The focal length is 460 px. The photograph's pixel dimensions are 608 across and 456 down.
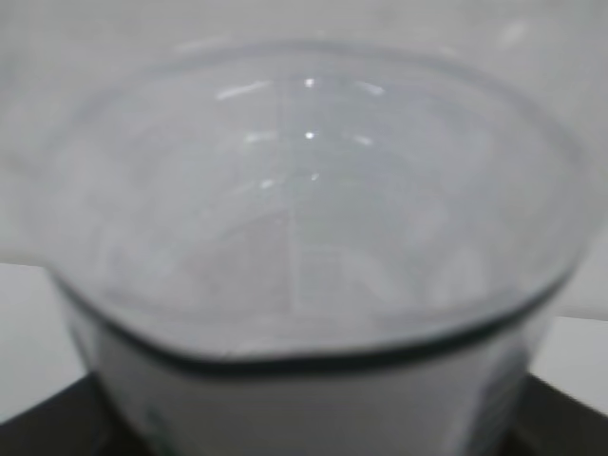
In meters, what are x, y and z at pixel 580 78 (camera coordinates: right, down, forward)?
(0.212, -0.102, 0.363)

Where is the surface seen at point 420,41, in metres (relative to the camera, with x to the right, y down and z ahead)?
(0.089, -0.133, 0.367)

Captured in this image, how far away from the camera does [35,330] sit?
0.39 m

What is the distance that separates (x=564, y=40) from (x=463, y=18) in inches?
3.05

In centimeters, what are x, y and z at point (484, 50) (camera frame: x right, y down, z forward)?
(13.8, -12.4, 36.4)

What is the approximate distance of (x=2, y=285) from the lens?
1.440ft

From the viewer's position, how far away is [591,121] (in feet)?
1.24

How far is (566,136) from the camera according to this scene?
0.39m

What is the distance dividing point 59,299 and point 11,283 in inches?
2.42

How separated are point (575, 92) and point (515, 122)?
1.85 inches

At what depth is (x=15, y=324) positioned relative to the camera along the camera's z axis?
0.39 m

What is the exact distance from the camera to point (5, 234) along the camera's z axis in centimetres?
47.7

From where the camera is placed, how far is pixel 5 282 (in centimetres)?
44.4

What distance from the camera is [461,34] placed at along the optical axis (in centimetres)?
36.0

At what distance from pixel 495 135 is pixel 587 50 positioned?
3.49 inches

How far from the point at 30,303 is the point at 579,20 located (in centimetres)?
50.0

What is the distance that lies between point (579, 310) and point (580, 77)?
0.729 feet

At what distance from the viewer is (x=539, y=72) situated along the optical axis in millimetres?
367
